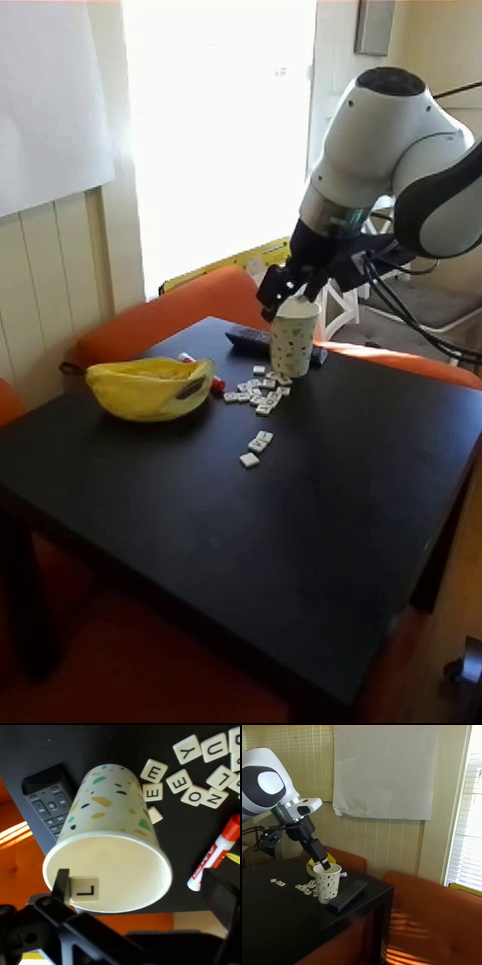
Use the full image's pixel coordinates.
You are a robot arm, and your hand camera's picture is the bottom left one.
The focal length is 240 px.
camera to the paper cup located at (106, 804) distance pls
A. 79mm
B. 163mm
B
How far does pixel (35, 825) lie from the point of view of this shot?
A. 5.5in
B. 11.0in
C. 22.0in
B
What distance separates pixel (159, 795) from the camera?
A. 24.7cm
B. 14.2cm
A
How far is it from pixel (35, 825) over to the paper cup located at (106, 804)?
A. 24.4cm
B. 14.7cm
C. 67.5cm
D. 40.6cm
B
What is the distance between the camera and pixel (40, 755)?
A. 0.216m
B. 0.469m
A
